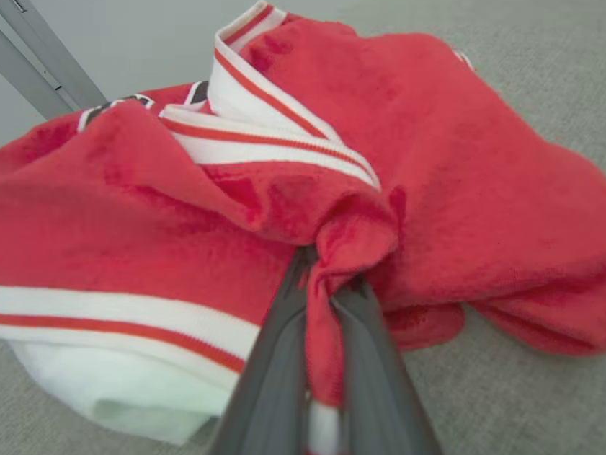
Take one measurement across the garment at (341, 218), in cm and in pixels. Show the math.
Actual span ≈ 17.8 cm
Edges: (24, 363), (533, 131)
Span in the image = √((533 − 24)² + (363 − 131)²) = 559 px
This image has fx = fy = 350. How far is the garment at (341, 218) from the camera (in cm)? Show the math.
Depth = focal length × actual span ÷ span in the image = 350 × 17.8 ÷ 559 = 11.1 cm
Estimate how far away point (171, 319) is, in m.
0.10
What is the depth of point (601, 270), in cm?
9.1
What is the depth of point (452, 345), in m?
0.12
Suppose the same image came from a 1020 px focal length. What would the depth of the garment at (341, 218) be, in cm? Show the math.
Depth = focal length × actual span ÷ span in the image = 1020 × 17.8 ÷ 559 = 32.5 cm
